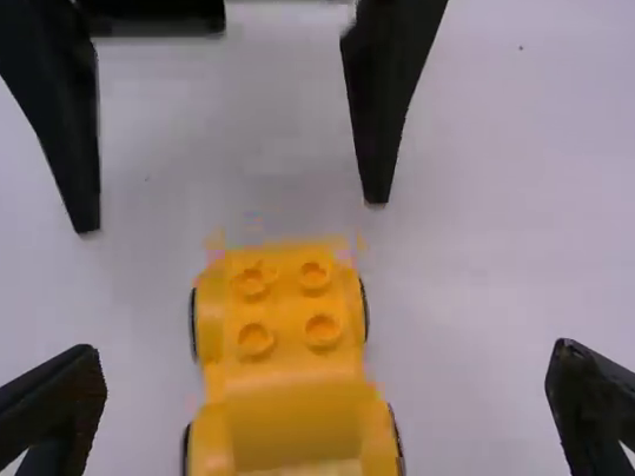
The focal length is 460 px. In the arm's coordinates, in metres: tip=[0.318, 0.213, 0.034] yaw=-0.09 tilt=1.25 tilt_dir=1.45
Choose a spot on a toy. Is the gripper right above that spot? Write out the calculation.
Toy: pixel (293, 408)
Where the gripper would land: (317, 408)
Gap right in the picture ≈ -0.005 m
Gap up in the picture ≈ 0.001 m
Picture right, in the arm's axes = (cos(yaw), sin(yaw)) = (cos(-0.09), sin(-0.09)) = (0.996, -0.090)
Picture up, in the arm's axes = (-sin(yaw), cos(yaw)) = (0.090, 0.996)
Move = gap right × picture right + gap up × picture up = -0.005 × (0.996, -0.090) + 0.001 × (0.090, 0.996) = (-0.005, 0.001) m
Goal = tip + move = (0.318, 0.213) + (-0.005, 0.001) = (0.313, 0.214) m
Length of the move = √((-0.005)² + 0.001²) = 0.005 m
Lined up (within 0.02 m)? 0.005 < 0.02, so yes
